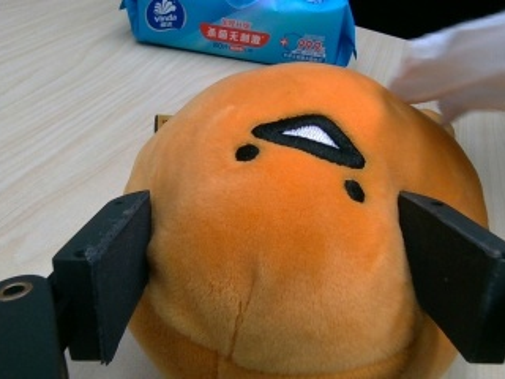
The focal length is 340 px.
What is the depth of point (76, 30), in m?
0.326
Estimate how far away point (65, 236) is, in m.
0.167
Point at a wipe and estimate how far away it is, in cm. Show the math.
Location: (259, 30)
Endpoints: (133, 33), (354, 33)
Span in the image = 354 − 133 = 221 px
Physical span ≈ 19.8 cm
Distance from the camera = focal length × physical span ÷ span in the image = 340 × 19.8 ÷ 221 = 30.5 cm
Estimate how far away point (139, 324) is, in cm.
8.7
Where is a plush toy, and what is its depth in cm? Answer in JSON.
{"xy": [275, 169], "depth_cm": 7.7}
